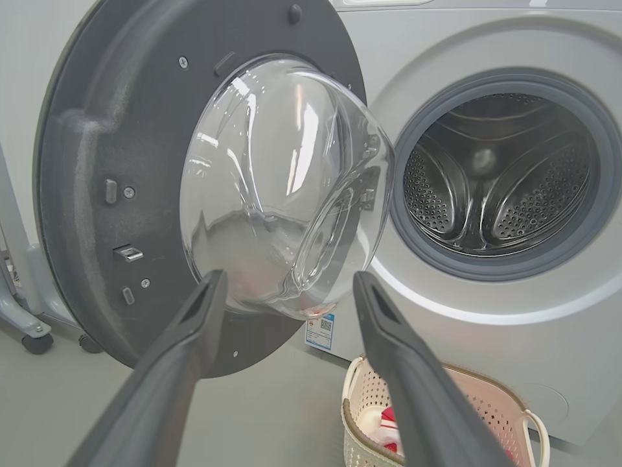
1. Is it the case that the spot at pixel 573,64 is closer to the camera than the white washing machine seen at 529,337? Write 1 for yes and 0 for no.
1
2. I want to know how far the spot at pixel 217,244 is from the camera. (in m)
0.239 meters from the camera.
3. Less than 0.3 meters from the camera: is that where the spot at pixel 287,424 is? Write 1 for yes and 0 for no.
0
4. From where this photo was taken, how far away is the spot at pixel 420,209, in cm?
Maybe 57.2 centimeters.
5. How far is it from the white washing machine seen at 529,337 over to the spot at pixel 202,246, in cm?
I'd say 57.7 centimeters.
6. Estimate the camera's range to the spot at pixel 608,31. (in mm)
It's about 377 millimeters away.
